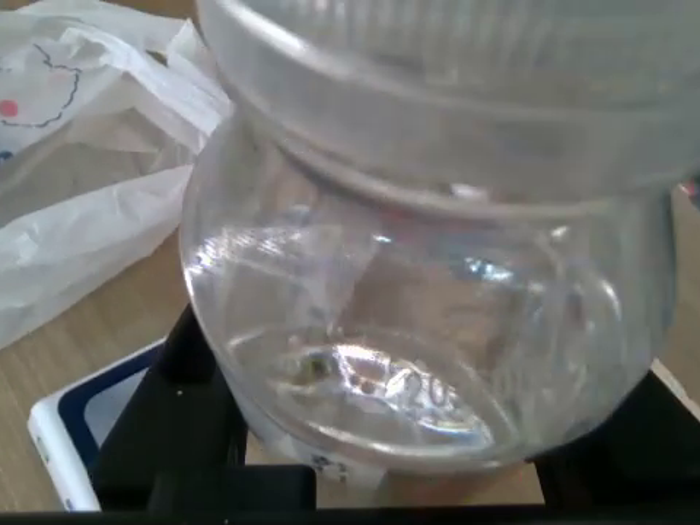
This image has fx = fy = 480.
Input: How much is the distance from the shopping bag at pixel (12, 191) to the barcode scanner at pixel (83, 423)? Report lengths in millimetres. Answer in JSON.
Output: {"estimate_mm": 213}
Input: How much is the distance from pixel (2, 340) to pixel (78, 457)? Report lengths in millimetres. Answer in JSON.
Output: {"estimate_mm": 119}
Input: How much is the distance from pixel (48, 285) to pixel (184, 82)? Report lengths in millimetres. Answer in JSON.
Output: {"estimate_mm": 196}
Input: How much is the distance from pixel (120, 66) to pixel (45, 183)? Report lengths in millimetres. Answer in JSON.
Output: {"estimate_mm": 118}
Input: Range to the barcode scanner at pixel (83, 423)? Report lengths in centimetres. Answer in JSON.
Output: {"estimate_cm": 29.0}
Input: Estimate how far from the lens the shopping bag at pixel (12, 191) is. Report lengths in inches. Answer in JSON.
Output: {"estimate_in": 14.8}
